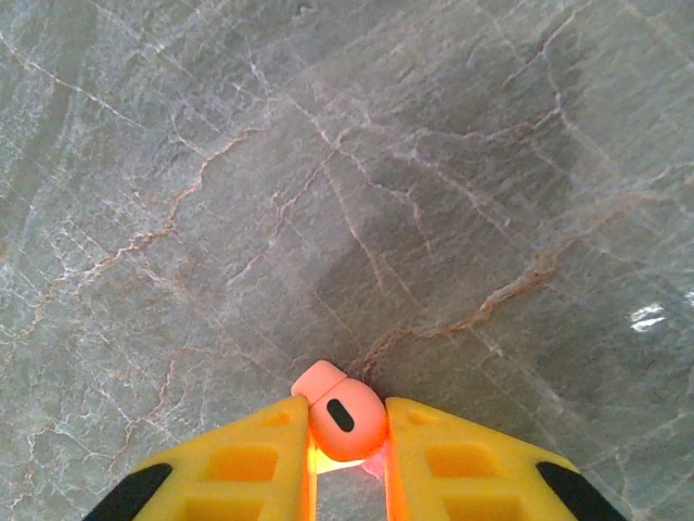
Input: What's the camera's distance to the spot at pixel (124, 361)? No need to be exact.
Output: 11cm
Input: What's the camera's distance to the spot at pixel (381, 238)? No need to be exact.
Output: 8cm
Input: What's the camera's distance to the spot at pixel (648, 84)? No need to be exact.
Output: 6cm
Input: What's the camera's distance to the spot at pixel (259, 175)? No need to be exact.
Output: 8cm
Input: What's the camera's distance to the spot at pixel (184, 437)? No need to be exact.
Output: 11cm
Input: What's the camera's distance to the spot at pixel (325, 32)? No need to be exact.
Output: 7cm
